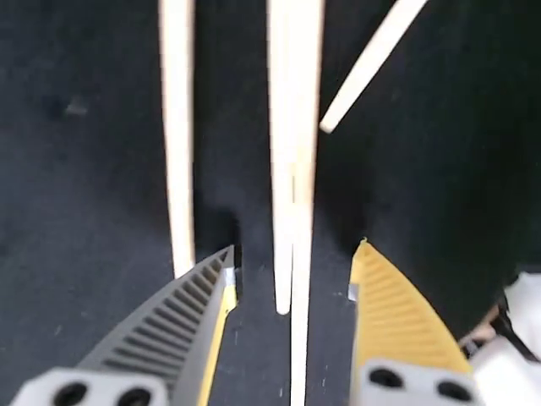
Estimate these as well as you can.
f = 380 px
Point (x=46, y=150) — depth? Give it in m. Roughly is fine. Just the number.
0.10

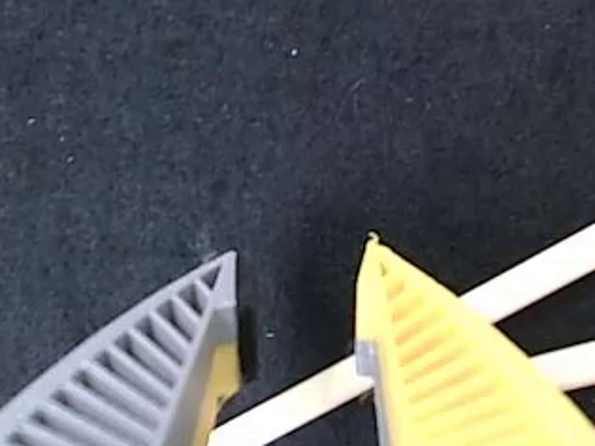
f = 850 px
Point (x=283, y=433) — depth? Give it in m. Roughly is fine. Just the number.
0.14

